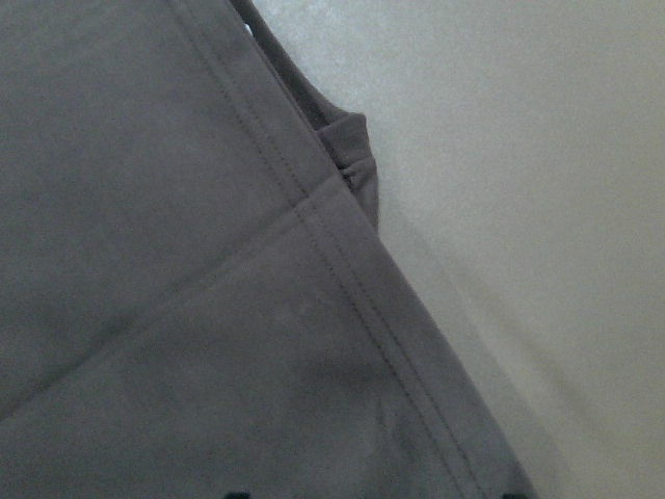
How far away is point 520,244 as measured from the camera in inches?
6.91

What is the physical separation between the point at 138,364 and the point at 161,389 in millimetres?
12

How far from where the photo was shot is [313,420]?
0.165 metres

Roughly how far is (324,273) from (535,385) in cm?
8.2

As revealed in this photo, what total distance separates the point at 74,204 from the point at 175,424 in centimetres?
9.3

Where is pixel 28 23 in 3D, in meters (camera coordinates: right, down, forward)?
(-0.133, -0.098, 0.207)

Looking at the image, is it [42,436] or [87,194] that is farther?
[87,194]

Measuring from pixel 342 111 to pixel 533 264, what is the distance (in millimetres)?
93

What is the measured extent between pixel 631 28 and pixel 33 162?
0.247 m

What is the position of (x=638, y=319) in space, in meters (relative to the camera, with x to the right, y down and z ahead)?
(0.106, 0.025, 0.167)

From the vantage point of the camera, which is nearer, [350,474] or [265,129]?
[350,474]

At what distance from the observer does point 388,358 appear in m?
0.169

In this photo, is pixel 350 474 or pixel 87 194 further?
pixel 87 194

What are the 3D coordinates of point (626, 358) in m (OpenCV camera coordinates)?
(0.100, 0.038, 0.165)

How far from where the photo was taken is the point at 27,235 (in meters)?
0.185

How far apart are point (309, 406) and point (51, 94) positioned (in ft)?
0.540

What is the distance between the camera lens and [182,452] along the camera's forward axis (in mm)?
165

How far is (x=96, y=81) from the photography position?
0.654ft

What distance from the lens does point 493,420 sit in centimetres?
16.2

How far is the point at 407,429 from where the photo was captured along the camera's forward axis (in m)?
0.163

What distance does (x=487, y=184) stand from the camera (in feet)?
0.596
